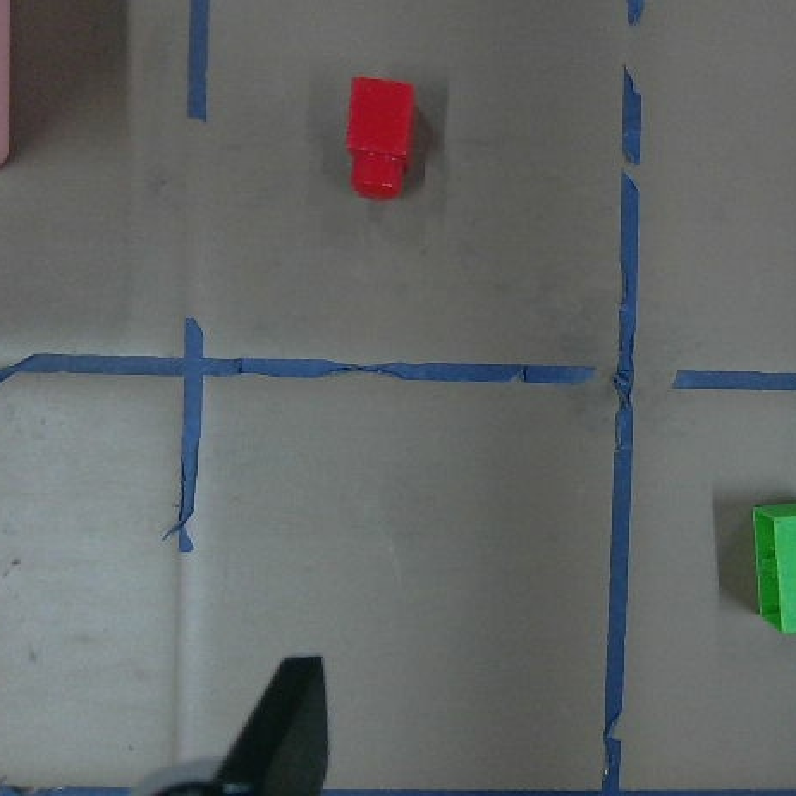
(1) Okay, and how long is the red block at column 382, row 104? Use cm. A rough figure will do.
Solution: 6
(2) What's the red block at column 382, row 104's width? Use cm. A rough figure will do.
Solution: 3
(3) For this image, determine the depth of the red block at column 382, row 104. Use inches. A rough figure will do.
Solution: 16
